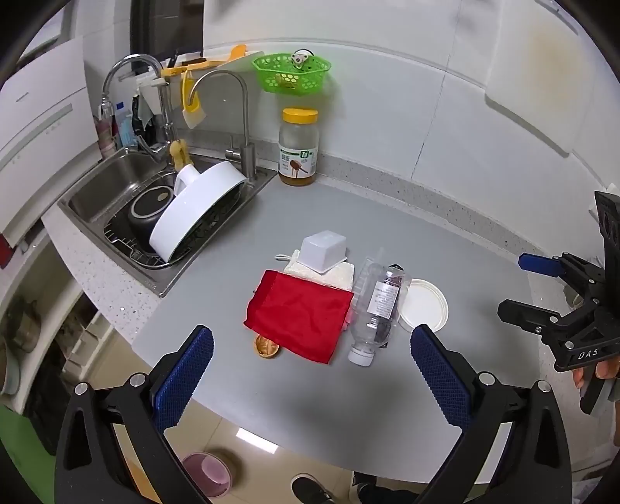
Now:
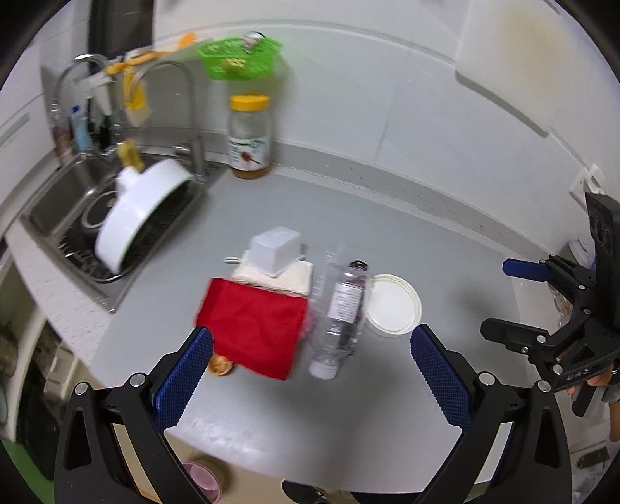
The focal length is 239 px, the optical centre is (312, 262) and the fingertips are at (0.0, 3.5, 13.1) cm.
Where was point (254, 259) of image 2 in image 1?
[305, 256]
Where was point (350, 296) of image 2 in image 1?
[388, 294]
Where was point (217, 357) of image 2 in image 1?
[265, 341]
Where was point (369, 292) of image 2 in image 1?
[403, 294]
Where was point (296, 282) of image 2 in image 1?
[341, 280]
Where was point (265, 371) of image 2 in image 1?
[310, 355]
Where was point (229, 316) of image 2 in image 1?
[280, 304]
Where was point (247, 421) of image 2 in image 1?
[285, 401]
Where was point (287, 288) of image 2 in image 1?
[333, 284]
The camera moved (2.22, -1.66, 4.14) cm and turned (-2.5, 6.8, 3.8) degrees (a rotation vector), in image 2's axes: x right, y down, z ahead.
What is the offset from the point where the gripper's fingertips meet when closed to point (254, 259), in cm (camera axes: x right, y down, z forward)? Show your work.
Same point in image 1: (305, 256)
Lens distortion: small
With the camera's turn undone = (305, 256) rotated by (2.5, -6.8, -3.8) degrees = (276, 247)
Shift in x = 276 − 254 = 22 px
Pixels from centre = 276 − 312 = -36 px
Depth = (focal length × move right − pixels from centre × move ahead) / shift = (239 × 2.22 − (-36) × 4.14) / 22 = (530.58 − (-149.04)) / 22 = 679.62 / 22 = 30.9 cm
Right of the camera ≈ -7.8 cm
Down from the camera ≈ -0.4 cm
Offset = (right, down, depth) − fingertips = (-7.8, -0.4, 30.9) − (0.0, 3.5, 13.1) = (-7.8, -3.9, 17.8) cm
Would the fingertips close on that exact spot? no
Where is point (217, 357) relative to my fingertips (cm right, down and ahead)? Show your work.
Same point in image 1: (265, 341)
Lens distortion: too large to triangulate
Depth ≈ 24.7 cm
Right of the camera ≈ -11.2 cm
Down from the camera ≈ 11.1 cm
Offset = (right, down, depth) − fingertips = (-11.2, 11.1, 24.7) − (0.0, 3.5, 13.1) = (-11.2, 7.6, 11.6) cm
Would the fingertips close on that exact spot? no
